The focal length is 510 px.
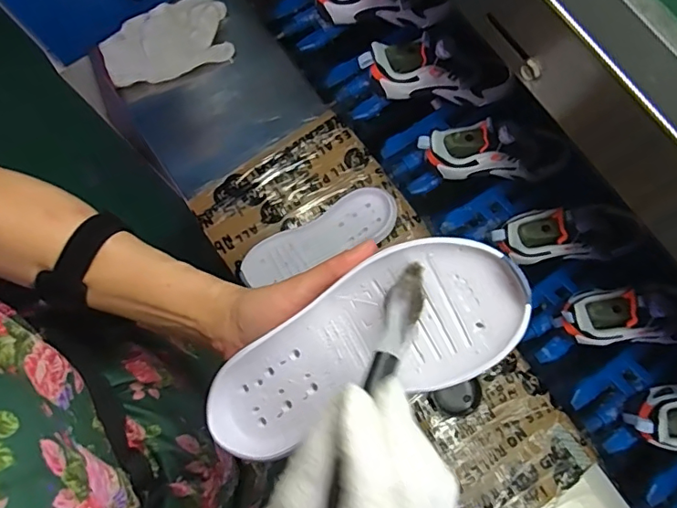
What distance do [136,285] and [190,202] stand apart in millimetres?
354

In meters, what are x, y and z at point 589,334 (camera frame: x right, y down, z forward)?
(0.302, 0.097, 0.616)

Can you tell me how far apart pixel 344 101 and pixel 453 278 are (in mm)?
525

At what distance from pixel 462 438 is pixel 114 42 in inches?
27.06

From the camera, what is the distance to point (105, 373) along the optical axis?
38.7cm

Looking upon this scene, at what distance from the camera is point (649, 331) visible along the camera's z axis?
2.016ft

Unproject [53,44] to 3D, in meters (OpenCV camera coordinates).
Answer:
(-0.409, -0.300, 0.734)

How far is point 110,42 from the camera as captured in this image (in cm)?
69.5

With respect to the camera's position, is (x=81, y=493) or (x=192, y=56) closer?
(x=81, y=493)

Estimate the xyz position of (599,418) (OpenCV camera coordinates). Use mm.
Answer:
(334, 210, 654)

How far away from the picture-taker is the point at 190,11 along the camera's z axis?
71.9 cm

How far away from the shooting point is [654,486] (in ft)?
2.091

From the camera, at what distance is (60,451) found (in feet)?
0.757

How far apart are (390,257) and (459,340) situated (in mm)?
62

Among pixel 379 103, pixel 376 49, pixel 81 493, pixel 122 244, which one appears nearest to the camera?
pixel 81 493

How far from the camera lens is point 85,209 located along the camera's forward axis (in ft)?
1.179

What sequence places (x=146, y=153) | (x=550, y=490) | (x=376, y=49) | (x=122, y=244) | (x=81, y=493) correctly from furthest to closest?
1. (x=146, y=153)
2. (x=376, y=49)
3. (x=550, y=490)
4. (x=122, y=244)
5. (x=81, y=493)

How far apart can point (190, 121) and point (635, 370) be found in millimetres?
810

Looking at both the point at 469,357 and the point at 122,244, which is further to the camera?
the point at 122,244

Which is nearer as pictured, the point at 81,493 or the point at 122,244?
the point at 81,493

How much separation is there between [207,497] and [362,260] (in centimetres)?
21.8

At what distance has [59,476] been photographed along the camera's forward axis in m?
0.223

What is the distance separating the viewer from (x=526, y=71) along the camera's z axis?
0.367 metres
